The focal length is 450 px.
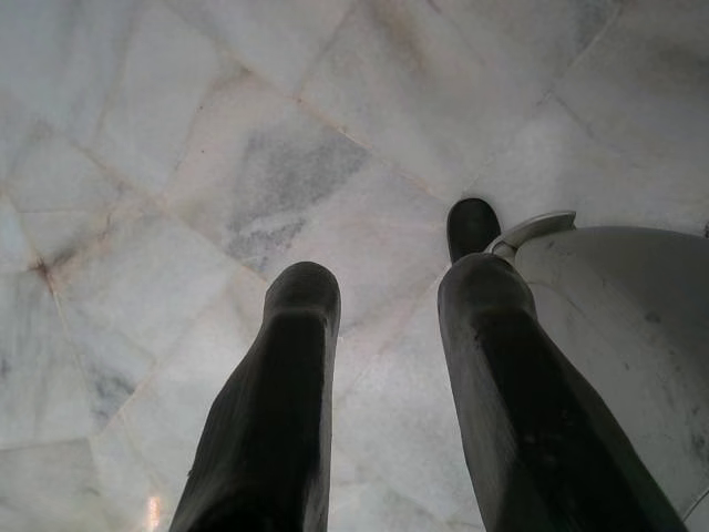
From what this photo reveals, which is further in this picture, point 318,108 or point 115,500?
point 115,500

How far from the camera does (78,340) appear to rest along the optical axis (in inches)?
27.88

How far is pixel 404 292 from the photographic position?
0.60m

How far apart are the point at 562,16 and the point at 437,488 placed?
62.7cm

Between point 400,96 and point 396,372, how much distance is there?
1.188ft

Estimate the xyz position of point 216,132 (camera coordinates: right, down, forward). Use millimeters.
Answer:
(-193, -181, 614)

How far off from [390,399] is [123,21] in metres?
0.63

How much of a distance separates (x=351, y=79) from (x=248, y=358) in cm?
55.1

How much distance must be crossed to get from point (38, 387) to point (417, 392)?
24.29 inches

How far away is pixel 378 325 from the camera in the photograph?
0.61 meters

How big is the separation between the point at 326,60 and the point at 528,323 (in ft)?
1.88

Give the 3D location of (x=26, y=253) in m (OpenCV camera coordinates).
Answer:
(-0.520, -0.018, 0.703)

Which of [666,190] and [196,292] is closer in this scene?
[666,190]

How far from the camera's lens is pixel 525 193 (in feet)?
1.83

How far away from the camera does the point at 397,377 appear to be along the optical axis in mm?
619

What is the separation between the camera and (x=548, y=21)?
0.53 meters

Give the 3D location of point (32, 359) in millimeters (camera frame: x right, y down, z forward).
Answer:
(-529, 154, 730)

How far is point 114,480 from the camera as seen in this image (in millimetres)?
734

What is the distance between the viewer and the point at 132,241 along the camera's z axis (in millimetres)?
664

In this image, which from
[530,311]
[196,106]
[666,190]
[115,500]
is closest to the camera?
[530,311]

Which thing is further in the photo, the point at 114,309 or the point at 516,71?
the point at 114,309

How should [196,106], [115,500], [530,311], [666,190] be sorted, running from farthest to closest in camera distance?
[115,500] → [196,106] → [666,190] → [530,311]

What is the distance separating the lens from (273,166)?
608 millimetres
